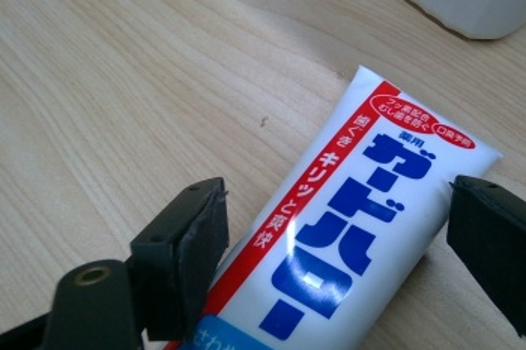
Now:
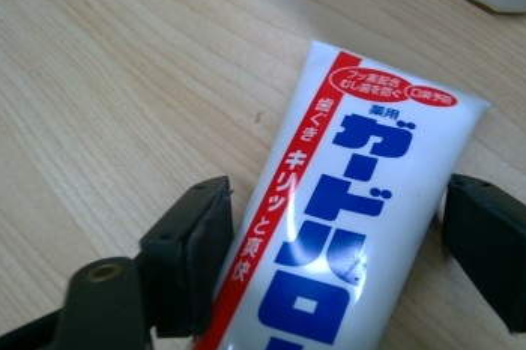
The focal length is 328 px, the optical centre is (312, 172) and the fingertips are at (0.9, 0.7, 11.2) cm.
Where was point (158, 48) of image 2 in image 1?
[177, 64]
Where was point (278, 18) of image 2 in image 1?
[283, 41]
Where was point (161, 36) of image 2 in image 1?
[181, 54]
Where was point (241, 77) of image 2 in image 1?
[249, 88]
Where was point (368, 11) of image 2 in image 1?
[360, 36]
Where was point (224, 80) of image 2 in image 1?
[234, 91]
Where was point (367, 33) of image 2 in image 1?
[359, 54]
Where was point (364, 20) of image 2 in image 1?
[356, 43]
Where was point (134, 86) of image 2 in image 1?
[155, 94]
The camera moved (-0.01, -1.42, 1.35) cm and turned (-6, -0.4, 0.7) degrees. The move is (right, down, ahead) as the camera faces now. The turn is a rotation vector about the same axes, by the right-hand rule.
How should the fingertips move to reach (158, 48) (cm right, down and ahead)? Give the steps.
Same point in image 1: (177, 64)
Lens distortion: small
Without the rotation = (177, 64) rotated by (6, 0.4, -0.7) degrees = (173, 27)
Parallax in y = 27 - 48 = -21 px
Pixels from centre = 27 - 172 = -145 px
Depth = (focal length * move down - pixels from centre * move ahead) / parallax = (328 * (-1.42) - (-145) * 1.35) / (-21) = (-465.76 - (-195.75)) / (-21) = -270.01 / (-21) = 12.9 cm
Right of the camera = (x - centre x) * depth / focal length = (158 - 312) * 12.9 / 328 = -6.1 cm
Down from the camera = (y - centre y) * depth / focal length = (48 - 172) * 12.9 / 328 = -4.9 cm
Offset = (right, down, depth) - fingertips = (-6.1, -4.9, 12.9) - (0.9, 0.7, 11.2) = (-7.0, -5.6, 1.7) cm
Between the fingers? no
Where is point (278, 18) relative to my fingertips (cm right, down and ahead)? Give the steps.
Same point in image 1: (283, 41)
Lens distortion: small
Without the rotation = (283, 41) rotated by (6, 0.4, -0.7) degrees = (282, 0)
Parallax in y = 0 - 18 = -18 px
Pixels from centre = 0 - 172 = -172 px
Depth = (focal length * move down - pixels from centre * move ahead) / parallax = (328 * (-1.42) - (-172) * 1.35) / (-18) = (-465.76 - (-232.2)) / (-18) = -233.56 / (-18) = 13.0 cm
Right of the camera = (x - centre x) * depth / focal length = (278 - 312) * 13.0 / 328 = -1.3 cm
Down from the camera = (y - centre y) * depth / focal length = (18 - 172) * 13.0 / 328 = -6.1 cm
Offset = (right, down, depth) - fingertips = (-1.3, -6.1, 13.0) - (0.9, 0.7, 11.2) = (-2.2, -6.8, 1.8) cm
Between the fingers? no
